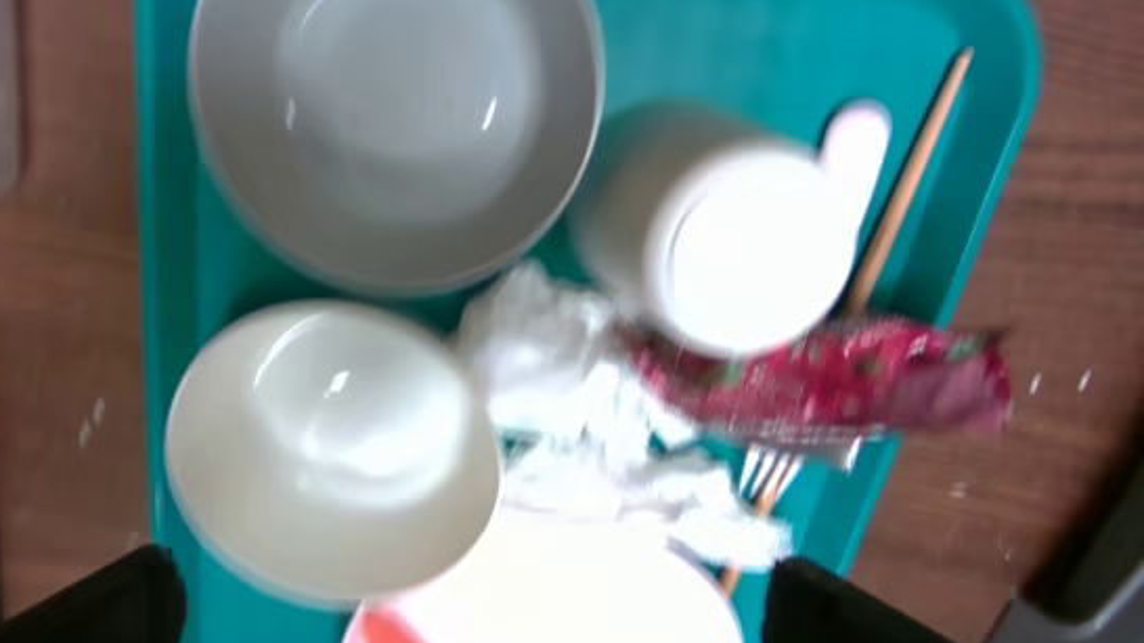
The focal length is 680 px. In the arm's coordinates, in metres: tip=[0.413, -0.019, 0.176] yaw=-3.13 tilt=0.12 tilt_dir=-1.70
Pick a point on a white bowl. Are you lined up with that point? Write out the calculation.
White bowl: pixel (336, 453)
Going straight down, the gripper lands at: (466, 295)
Offset right in the picture ≈ -0.054 m
Offset up in the picture ≈ -0.077 m
Picture right, in the arm's axes = (cos(yaw), sin(yaw)) = (cos(-3.13), sin(-3.13)) = (-1.000, -0.012)
Picture up, in the arm's axes = (-sin(yaw), cos(yaw)) = (0.012, -1.000)
Move = offset right × picture right + offset up × picture up = -0.054 × (-1.000, -0.012) + (-0.077) × (0.012, -1.000) = (0.053, 0.078) m
Target = tip + move = (0.413, -0.019) + (0.053, 0.078) = (0.466, 0.059) m
Distance to move = √(0.053² + 0.078²) = 0.094 m
Lined up (within 0.02 m)? 0.094 ≥ 0.02, so no
